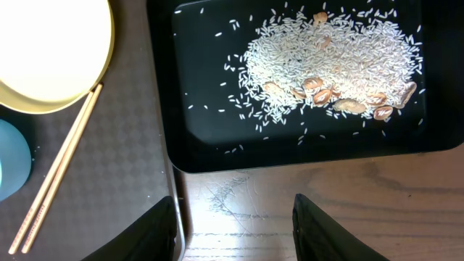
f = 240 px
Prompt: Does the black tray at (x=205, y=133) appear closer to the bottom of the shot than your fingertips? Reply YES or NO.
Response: NO

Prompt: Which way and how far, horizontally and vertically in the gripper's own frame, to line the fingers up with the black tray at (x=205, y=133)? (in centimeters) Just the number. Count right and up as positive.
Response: (-2.8, -4.1)

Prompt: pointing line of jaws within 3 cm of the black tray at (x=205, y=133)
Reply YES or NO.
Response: NO

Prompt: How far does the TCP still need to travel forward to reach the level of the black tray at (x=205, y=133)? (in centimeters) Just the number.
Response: 16.5

